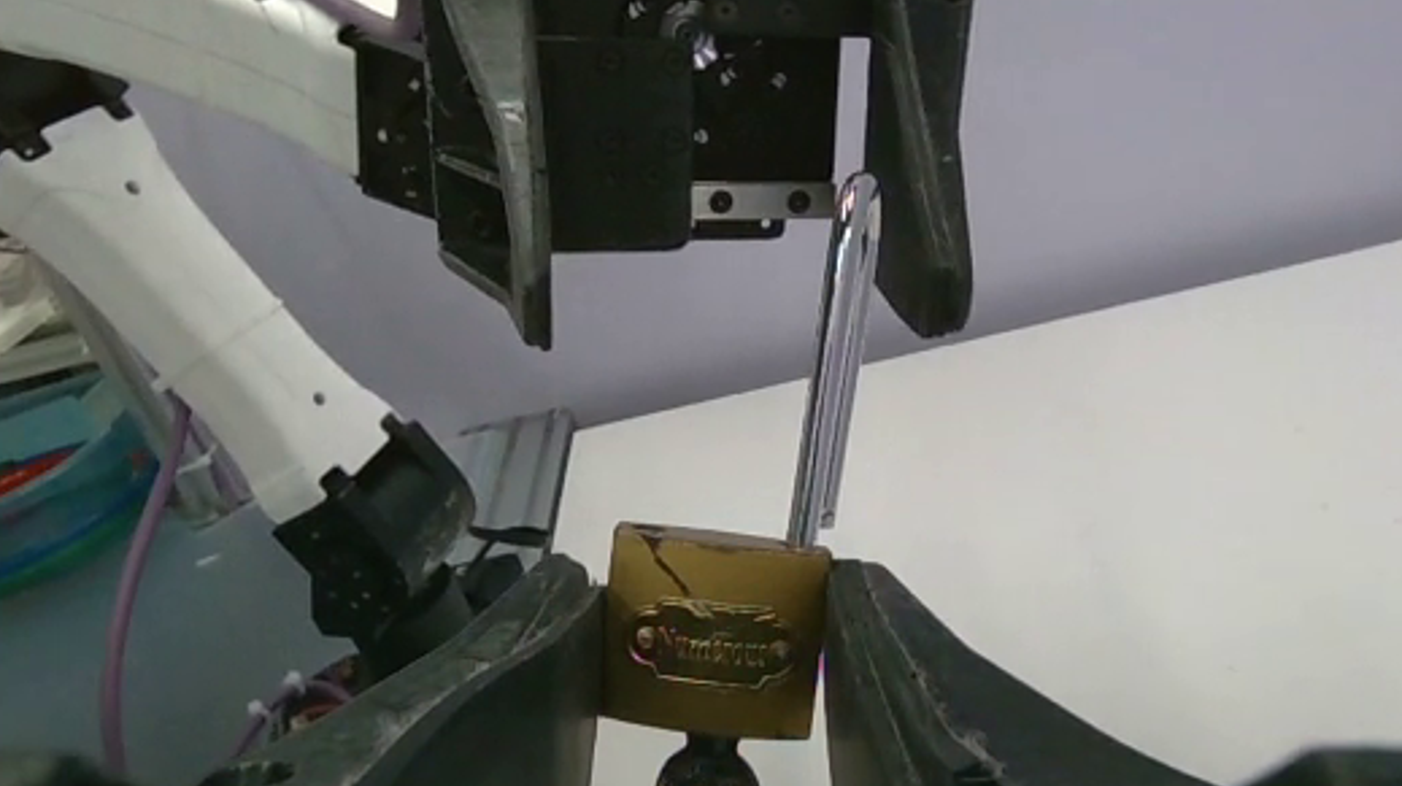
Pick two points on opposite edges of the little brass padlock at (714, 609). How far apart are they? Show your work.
Actual size ≈ 2.5 cm
Edges: (701, 733), (723, 537)
Size in the image = √((723 - 701)² + (733 - 537)²) = 197 px
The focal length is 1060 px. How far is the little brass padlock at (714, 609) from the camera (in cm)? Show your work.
Depth = focal length × actual size / size in the image = 1060 × 2.5 / 197 = 13.5 cm
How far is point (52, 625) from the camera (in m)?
0.75
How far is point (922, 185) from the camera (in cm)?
20.1
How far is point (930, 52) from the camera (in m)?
0.21
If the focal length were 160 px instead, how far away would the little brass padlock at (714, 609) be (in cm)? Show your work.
Depth = focal length × actual size / size in the image = 160 × 2.5 / 197 = 2.0 cm
